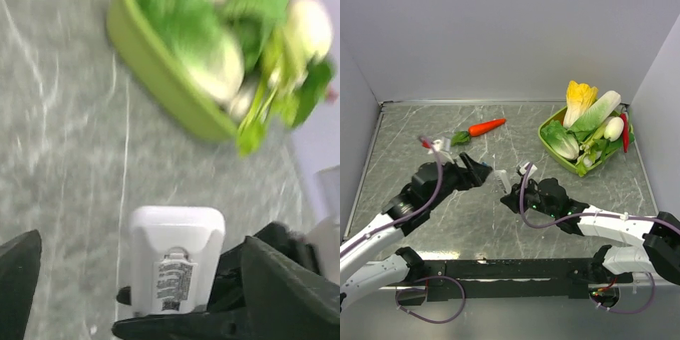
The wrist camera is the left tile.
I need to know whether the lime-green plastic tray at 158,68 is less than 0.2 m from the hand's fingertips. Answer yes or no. No.
